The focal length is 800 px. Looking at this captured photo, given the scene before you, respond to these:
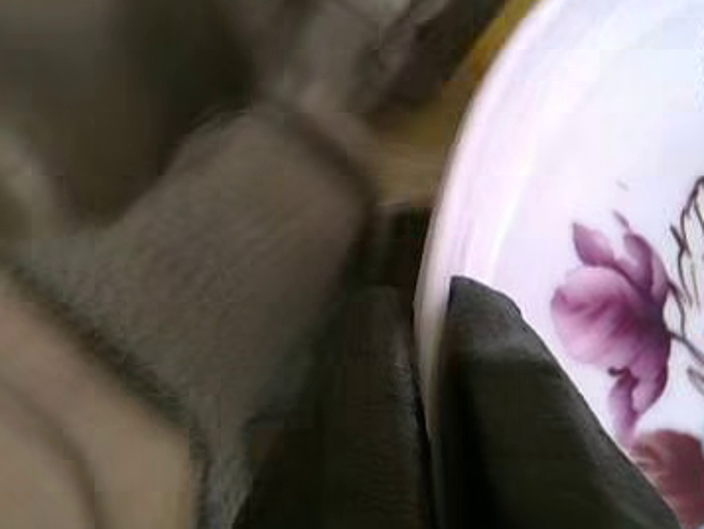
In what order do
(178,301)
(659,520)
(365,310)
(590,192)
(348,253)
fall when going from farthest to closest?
(348,253) > (178,301) > (590,192) > (365,310) > (659,520)

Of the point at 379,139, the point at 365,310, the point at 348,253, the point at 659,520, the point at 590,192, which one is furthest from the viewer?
the point at 379,139

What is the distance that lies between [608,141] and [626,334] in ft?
0.106

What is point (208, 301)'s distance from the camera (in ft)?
0.561

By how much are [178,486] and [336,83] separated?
0.680ft

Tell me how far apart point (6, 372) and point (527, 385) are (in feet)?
0.325

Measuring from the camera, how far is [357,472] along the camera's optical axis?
6.2 centimetres

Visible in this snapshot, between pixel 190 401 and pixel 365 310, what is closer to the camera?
pixel 365 310

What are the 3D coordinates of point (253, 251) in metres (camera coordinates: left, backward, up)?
(0.024, -0.194, 0.003)

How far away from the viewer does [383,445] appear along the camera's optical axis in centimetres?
6.5

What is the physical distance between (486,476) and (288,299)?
0.444 ft

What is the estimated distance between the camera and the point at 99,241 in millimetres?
168

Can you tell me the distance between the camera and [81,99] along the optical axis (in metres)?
0.388

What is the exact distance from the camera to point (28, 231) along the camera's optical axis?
40.7 centimetres

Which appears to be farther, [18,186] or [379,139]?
[18,186]

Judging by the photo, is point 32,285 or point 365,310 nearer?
point 365,310

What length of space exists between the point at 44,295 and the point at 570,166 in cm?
9.9

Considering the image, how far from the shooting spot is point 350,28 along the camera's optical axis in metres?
0.361

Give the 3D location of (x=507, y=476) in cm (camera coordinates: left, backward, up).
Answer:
(-1.2, -6.4, -1.7)

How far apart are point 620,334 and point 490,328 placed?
0.178 ft

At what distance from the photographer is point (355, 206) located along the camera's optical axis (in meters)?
0.247

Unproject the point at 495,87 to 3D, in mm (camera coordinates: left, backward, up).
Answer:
(-18, -101, 23)

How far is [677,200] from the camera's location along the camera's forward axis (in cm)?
14.1
